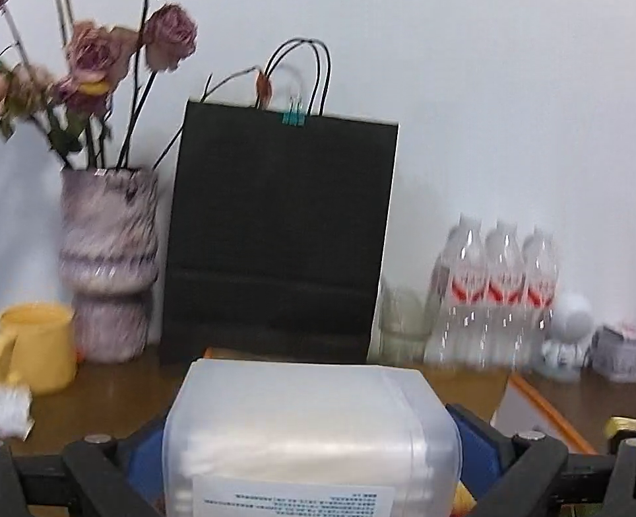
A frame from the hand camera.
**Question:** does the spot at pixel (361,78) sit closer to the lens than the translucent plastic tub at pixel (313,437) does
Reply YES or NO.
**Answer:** NO.

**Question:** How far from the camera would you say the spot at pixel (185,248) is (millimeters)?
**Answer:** The z-distance from the camera to the spot at pixel (185,248) is 561 millimeters.

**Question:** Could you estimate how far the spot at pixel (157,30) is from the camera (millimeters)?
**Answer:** From where the picture was taken, the spot at pixel (157,30) is about 451 millimeters away.

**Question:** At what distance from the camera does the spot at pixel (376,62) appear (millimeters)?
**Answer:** The estimated depth of the spot at pixel (376,62) from the camera is 659 millimeters.

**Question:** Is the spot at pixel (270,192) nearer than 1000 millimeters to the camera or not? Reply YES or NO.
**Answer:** YES.

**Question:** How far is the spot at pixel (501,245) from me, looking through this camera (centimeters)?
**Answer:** The spot at pixel (501,245) is at a depth of 69.3 centimeters.

